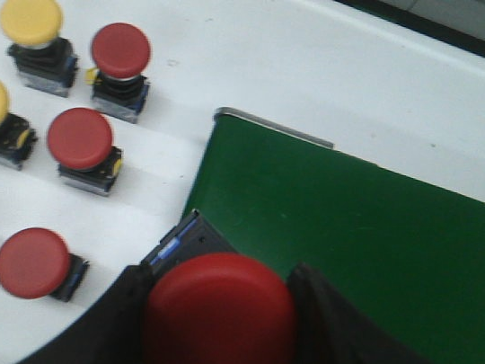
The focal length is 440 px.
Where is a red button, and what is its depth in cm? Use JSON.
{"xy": [120, 45], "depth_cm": 28.0}
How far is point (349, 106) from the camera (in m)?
0.380
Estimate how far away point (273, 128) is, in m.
0.286
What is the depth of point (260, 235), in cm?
26.6
